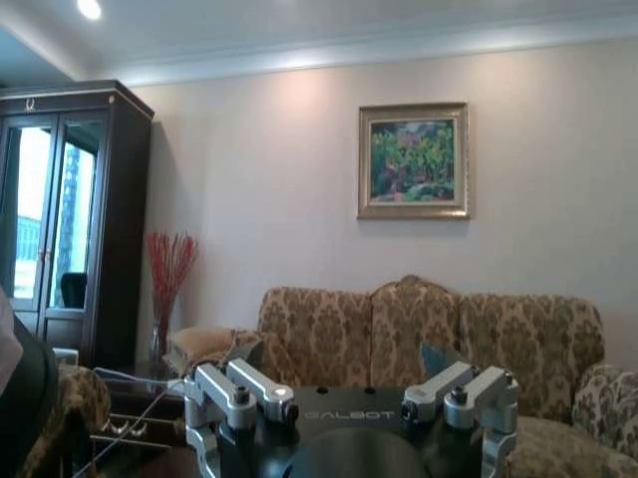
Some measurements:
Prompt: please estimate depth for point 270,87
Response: 2.63 m

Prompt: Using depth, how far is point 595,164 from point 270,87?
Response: 2.37 m

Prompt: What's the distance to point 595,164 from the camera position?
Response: 2.15 m

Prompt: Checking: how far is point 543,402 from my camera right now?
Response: 1.69 m

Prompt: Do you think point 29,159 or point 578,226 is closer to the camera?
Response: point 578,226

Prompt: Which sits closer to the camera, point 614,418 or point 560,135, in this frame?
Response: point 614,418

